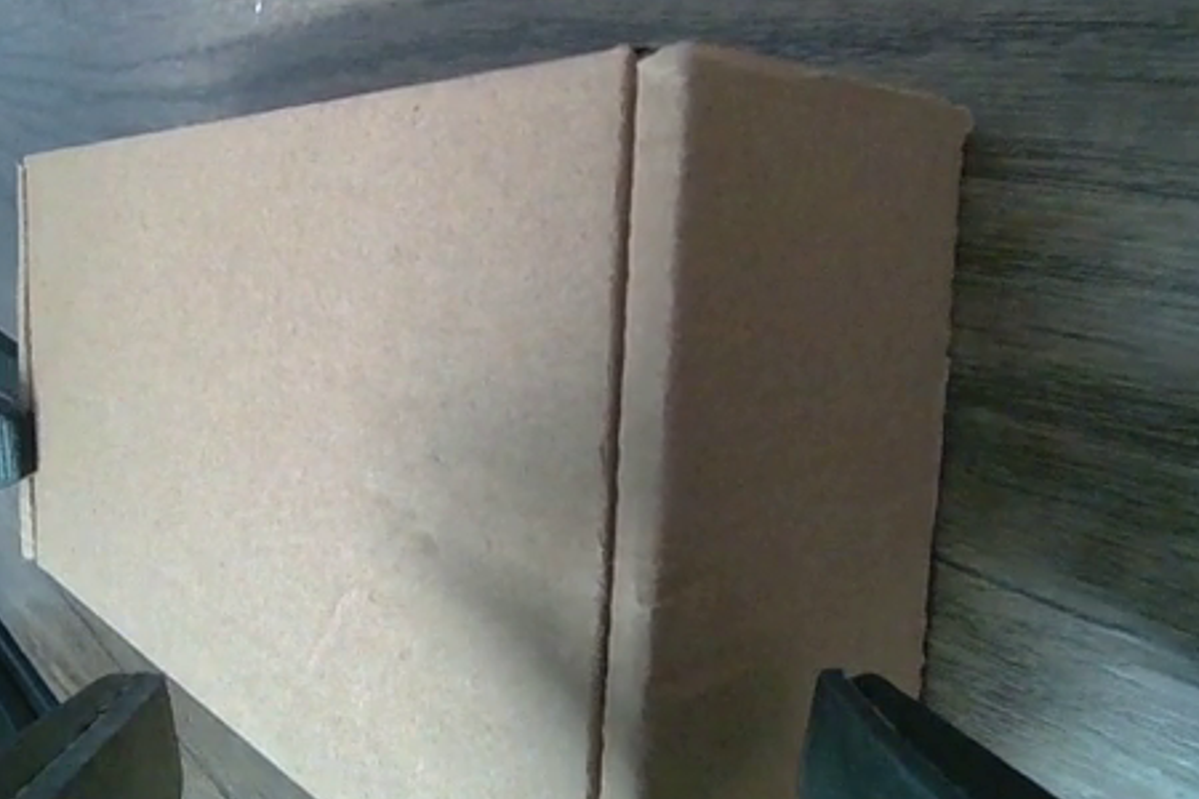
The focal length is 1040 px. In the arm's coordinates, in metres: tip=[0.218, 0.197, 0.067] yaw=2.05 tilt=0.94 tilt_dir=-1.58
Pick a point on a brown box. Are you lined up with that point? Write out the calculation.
Brown box: at (488, 414)
Going straight down, the gripper lands at: (536, 720)
Offset right in the image ≈ -0.007 m
Offset up in the image ≈ 0.028 m
Image right, in the arm's axes = (cos(yaw), sin(yaw)) = (cos(2.05), sin(2.05)) = (-0.461, 0.887)
Image up, in the arm's axes = (-sin(yaw), cos(yaw)) = (-0.887, -0.461)
Move = offset right · image right + offset up · image up = -0.007 · (-0.461, 0.887) + 0.028 · (-0.887, -0.461) = (-0.022, -0.019) m
New position = tip + move = (0.218, 0.197) + (-0.022, -0.019) = (0.196, 0.178) m
Length of the move = √((-0.022)² + (-0.019)²) = 0.029 m
Lined up (within 0.02 m)? 0.029 ≥ 0.02, so no
